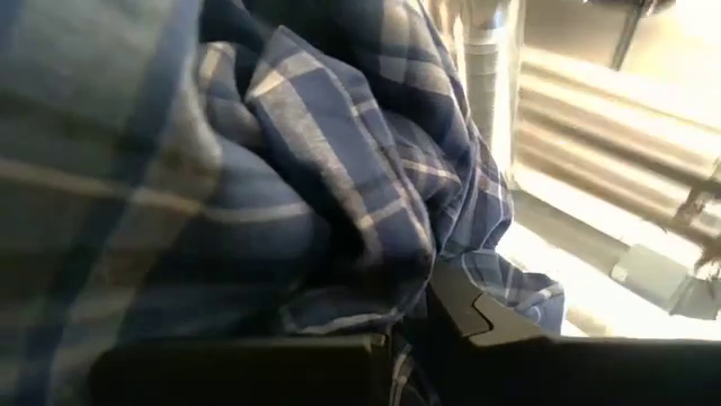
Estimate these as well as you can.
[request] how far is it the spot at column 249, row 43 to the spot at column 336, row 108
In centimetres, please. Just the number.
[reply] 2.4
[request] Work out how far the spot at column 336, row 108 is from the camera's viewpoint. In centimetres, please. Just the number.
[reply] 7.3
[request] Please report the distance between the lens and the spot at column 98, row 228. In centimetres, please. Just the number.
[reply] 5.6
[request] Can you measure the spot at column 407, row 96 to the spot at column 183, row 298? In centimetres, please. Just the number.
[reply] 6.8
[request] Tell which is farther away: the spot at column 183, row 298 or the spot at column 407, row 96.
[reply] spot at column 407, row 96
[request] Camera distance of the spot at column 328, row 85? In centimetres, please. Just the number.
[reply] 7.4
